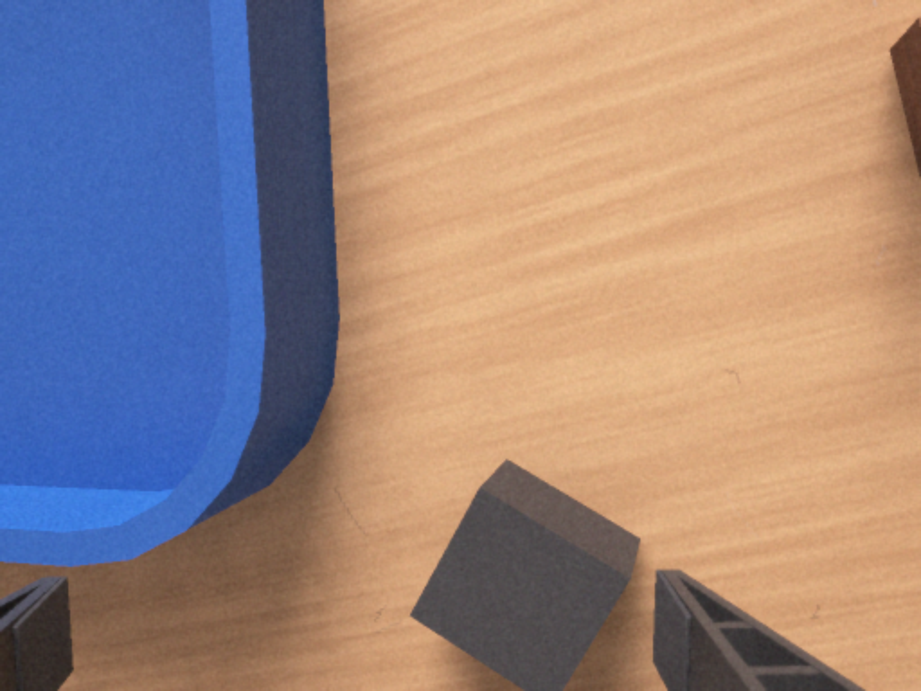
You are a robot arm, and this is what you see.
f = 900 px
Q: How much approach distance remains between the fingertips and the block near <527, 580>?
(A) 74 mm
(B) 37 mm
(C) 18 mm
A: C
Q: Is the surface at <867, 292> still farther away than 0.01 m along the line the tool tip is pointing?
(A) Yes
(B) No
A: A
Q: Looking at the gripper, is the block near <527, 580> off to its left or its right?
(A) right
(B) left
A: A
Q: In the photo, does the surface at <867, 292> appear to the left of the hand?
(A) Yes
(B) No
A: B
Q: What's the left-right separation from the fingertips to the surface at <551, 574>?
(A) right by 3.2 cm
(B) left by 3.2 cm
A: A
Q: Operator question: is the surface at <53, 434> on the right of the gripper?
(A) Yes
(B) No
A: B
